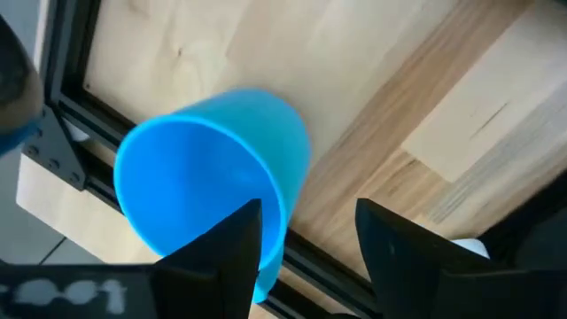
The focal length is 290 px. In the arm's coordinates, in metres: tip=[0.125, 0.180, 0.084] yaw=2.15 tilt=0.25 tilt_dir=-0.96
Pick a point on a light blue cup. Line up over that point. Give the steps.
Light blue cup: at (215, 155)
Spot straight below the gripper: (336, 140)
Offset right in the picture ≈ -0.081 m
Offset up in the picture ≈ -0.009 m
Picture right, in the arm's axes = (cos(yaw), sin(yaw)) = (cos(2.15), sin(2.15)) = (-0.547, 0.837)
Picture up, in the arm's axes = (-sin(yaw), cos(yaw)) = (-0.837, -0.547)
Move = offset right × picture right + offset up × picture up = -0.081 × (-0.547, 0.837) + (-0.009) × (-0.837, -0.547) = (0.052, -0.063) m
Goal = tip + move = (0.125, 0.180) + (0.052, -0.063) = (0.177, 0.117) m
Length of the move = √(0.052² + (-0.063)²) = 0.082 m
Lined up to begin with (within 0.02 m)? 0.082 ≥ 0.02, so no
